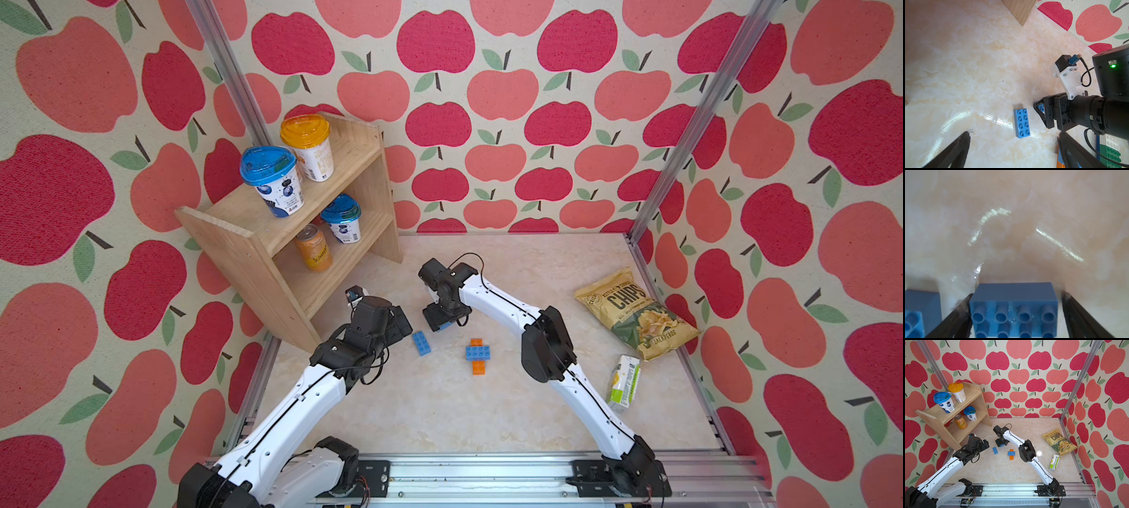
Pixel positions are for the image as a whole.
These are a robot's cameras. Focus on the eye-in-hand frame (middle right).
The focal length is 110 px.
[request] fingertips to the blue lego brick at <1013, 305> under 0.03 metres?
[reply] Yes.
